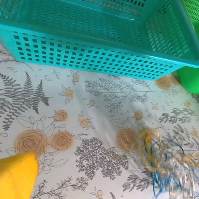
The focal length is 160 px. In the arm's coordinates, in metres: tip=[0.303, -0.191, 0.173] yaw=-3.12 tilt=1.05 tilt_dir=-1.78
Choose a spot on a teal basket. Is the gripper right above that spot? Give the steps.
Teal basket: at (106, 53)
Where the gripper would land: (75, 181)
Error right in the picture ≈ 0.013 m
Error up in the picture ≈ 0.168 m
Picture right, in the arm's axes = (cos(yaw), sin(yaw)) = (cos(-3.12), sin(-3.12)) = (-1.000, -0.022)
Picture up, in the arm's axes = (-sin(yaw), cos(yaw)) = (0.022, -1.000)
Move = error right · picture right + error up · picture up = 0.013 · (-1.000, -0.022) + 0.168 · (0.022, -1.000) = (-0.009, -0.168) m
Goal = tip + move = (0.303, -0.191) + (-0.009, -0.168) = (0.294, -0.359) m
Distance to move = √((-0.009)² + (-0.168)²) = 0.168 m
Lined up (within 0.02 m)? 0.168 ≥ 0.02, so no
